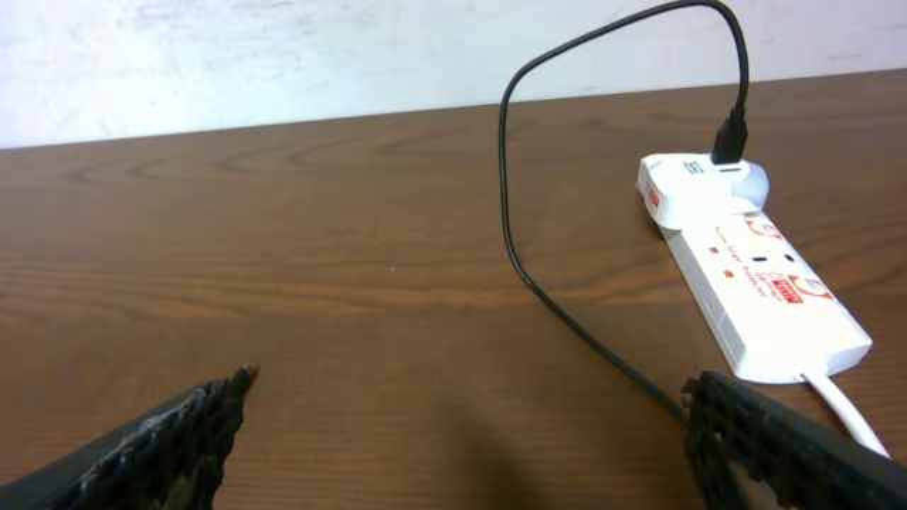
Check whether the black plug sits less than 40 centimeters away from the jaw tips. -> Yes.
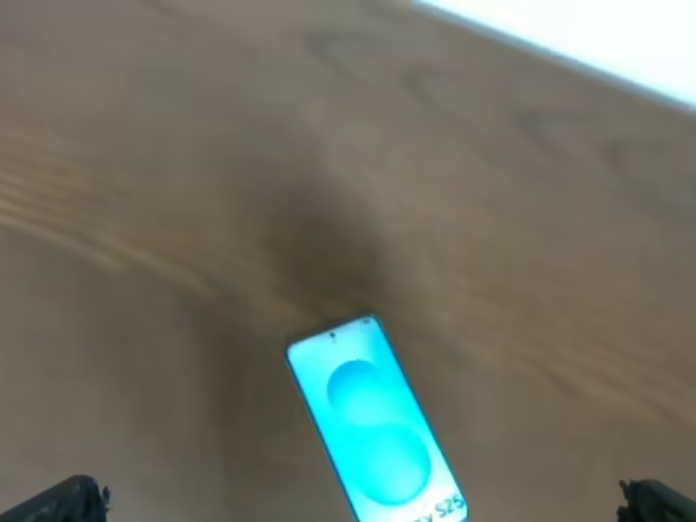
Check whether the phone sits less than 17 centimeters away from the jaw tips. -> No.
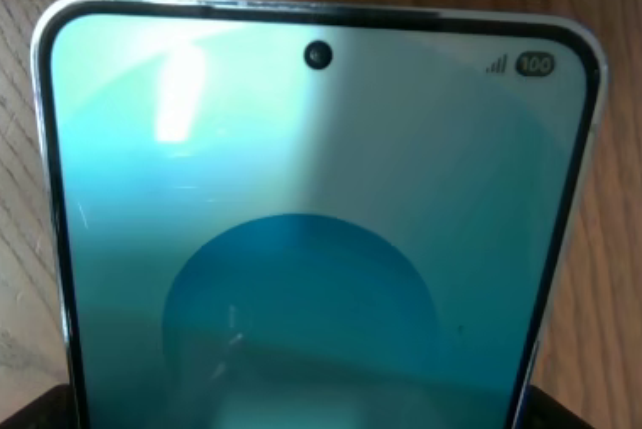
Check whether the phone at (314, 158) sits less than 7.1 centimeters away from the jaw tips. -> Yes.
